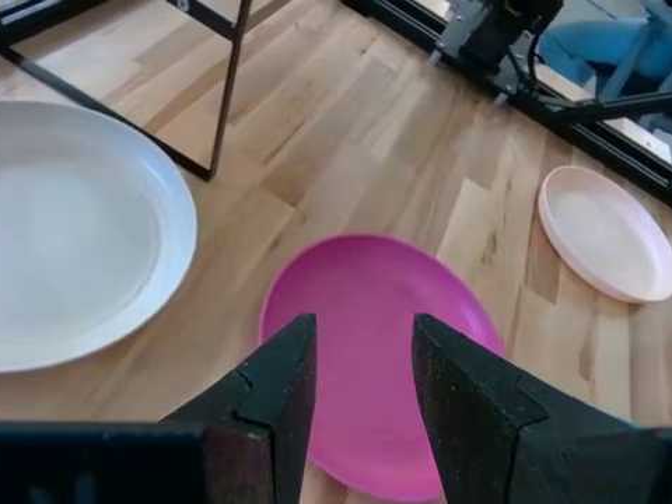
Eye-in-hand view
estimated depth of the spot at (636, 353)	457 mm
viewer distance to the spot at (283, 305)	324 mm
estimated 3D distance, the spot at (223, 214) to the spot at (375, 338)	156 mm
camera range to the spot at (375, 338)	352 mm
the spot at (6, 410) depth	242 mm
